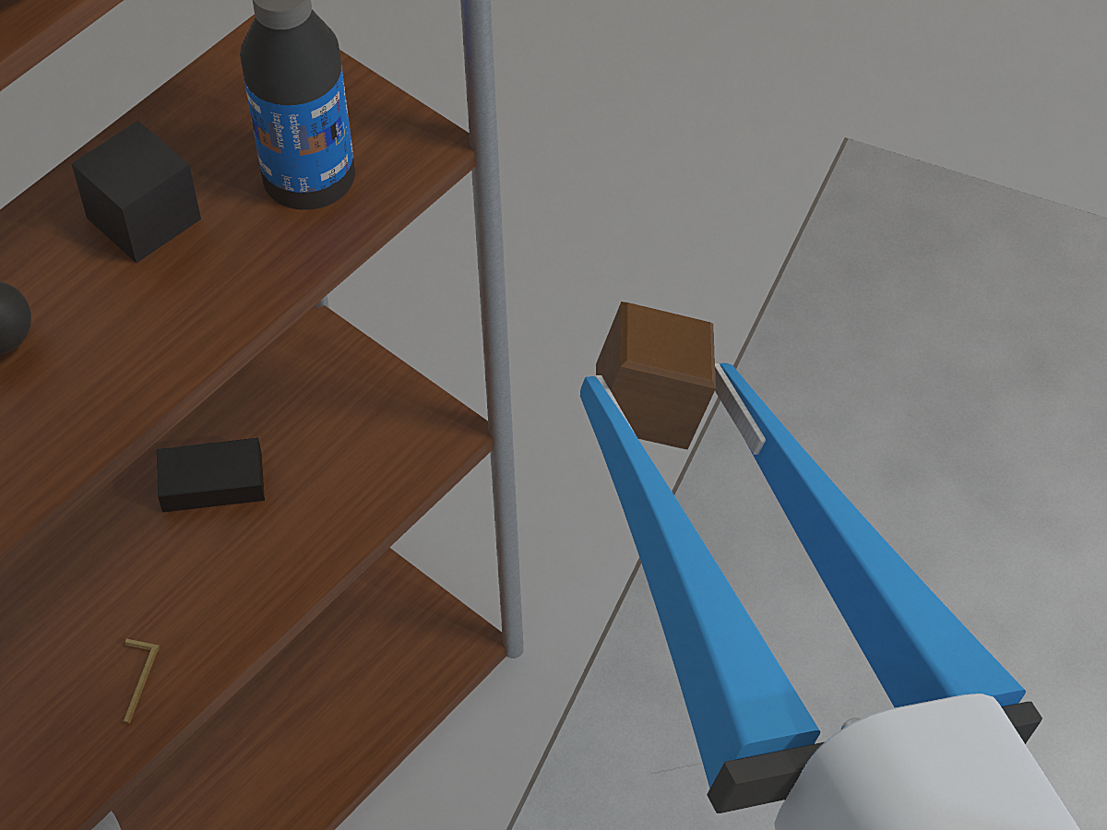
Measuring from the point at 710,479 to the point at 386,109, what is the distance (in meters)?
0.597

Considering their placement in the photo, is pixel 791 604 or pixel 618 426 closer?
pixel 618 426

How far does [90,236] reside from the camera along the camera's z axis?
125.3cm

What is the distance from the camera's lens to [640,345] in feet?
1.863

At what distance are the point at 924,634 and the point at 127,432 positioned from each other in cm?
72.0

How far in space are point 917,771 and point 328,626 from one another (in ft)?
4.340

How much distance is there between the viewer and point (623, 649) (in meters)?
0.726

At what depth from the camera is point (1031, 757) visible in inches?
19.35

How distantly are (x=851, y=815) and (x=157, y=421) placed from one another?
0.758 metres

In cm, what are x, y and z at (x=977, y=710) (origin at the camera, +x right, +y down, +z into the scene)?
(9.3, 6.5, 49.3)

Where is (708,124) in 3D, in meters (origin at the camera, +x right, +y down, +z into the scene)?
(0.145, -0.271, 2.092)

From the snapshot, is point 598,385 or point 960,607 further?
point 960,607

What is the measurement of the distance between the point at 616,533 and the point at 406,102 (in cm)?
61.0

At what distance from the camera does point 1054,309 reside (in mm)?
804

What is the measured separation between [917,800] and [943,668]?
0.055 meters

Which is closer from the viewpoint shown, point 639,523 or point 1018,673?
point 639,523

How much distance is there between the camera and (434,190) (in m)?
1.275

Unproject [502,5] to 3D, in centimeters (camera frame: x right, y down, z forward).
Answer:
(-5.0, -39.9, 218.6)

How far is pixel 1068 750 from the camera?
703mm

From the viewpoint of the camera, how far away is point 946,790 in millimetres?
473

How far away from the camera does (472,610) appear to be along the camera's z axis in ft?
5.829
